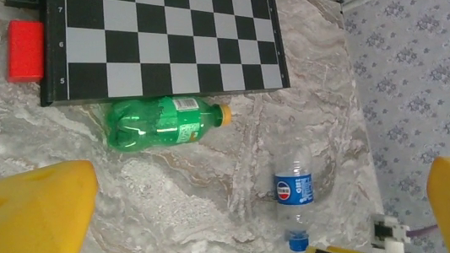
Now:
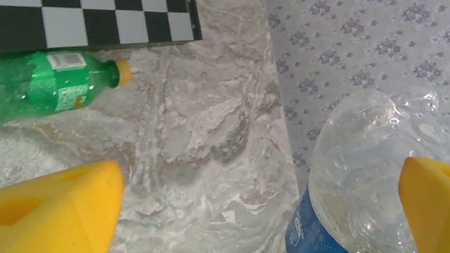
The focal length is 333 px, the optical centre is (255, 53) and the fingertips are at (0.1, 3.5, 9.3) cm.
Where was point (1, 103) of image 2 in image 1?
[143, 134]
